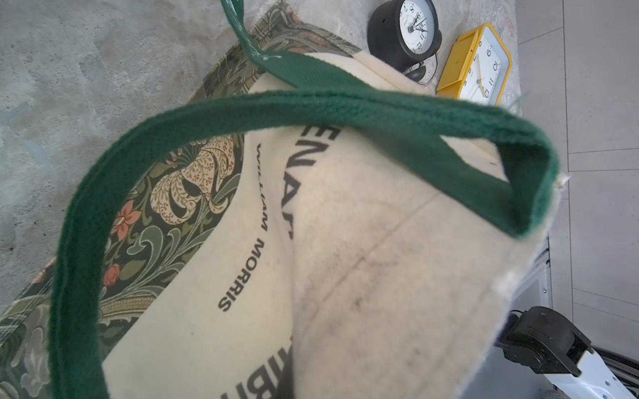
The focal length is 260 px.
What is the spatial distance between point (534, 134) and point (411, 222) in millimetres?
29

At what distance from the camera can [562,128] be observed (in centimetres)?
60.8

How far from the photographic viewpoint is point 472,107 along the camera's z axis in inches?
2.27

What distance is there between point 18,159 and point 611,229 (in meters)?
0.977

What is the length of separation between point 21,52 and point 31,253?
0.154m

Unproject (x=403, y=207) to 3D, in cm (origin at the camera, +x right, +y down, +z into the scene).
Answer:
(2.0, 0.2, 6.3)

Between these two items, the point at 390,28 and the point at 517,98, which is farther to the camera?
the point at 517,98

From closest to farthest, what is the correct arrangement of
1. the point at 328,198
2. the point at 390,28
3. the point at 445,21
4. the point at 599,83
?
the point at 328,198, the point at 390,28, the point at 445,21, the point at 599,83

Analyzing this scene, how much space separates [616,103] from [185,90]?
2.566ft

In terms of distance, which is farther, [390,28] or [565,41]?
[565,41]

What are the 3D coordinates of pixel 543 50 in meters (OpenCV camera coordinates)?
(0.496, -0.312, 0.587)

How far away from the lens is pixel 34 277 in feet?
0.703

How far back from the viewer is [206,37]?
0.262m

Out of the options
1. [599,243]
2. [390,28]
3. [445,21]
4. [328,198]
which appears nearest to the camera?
[328,198]

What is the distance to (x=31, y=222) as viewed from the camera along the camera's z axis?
0.211m

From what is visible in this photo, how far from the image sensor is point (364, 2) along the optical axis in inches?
13.71

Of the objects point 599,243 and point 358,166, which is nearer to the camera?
point 358,166

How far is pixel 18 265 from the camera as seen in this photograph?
8.23 inches

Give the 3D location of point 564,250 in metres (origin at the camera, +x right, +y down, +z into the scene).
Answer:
(0.623, 0.120, 0.683)

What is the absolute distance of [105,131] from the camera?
0.752 feet

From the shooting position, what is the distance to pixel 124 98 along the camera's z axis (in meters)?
0.234

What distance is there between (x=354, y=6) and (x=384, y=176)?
362 mm
